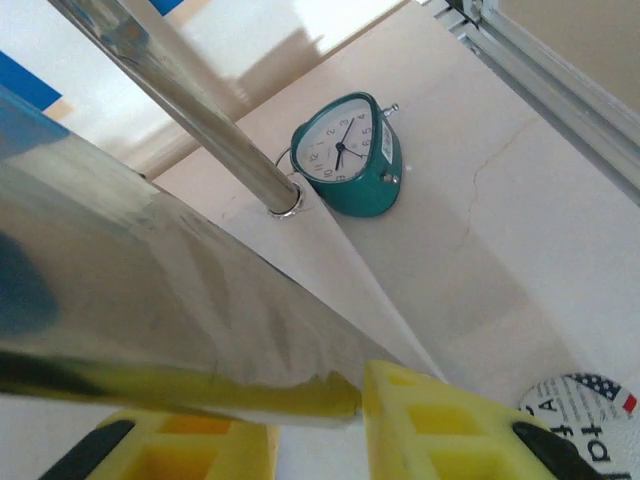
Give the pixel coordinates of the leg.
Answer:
[150, 300]

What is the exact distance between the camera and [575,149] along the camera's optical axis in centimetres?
27.8

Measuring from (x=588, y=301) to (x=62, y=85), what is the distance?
0.462 m

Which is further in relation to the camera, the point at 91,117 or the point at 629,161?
the point at 91,117

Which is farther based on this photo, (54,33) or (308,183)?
(54,33)

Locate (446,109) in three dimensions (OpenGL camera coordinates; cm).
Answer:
(11.0, 11.2, -33.6)

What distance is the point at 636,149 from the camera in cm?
27.7

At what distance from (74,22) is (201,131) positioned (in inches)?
2.79

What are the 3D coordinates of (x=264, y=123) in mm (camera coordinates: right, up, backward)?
(-58, 126, -426)

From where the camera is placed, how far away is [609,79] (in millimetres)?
307

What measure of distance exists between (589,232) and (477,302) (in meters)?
0.084

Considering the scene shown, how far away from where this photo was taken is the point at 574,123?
0.979 feet

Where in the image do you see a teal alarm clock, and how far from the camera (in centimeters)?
(350, 149), 29.4 centimeters

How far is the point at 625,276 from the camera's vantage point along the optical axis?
23.5 centimetres

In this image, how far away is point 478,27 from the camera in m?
0.382

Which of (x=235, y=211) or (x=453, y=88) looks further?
(x=235, y=211)

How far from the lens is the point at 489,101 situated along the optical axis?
322 mm

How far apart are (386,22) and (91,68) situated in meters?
0.295

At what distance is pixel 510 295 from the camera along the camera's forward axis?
0.846ft
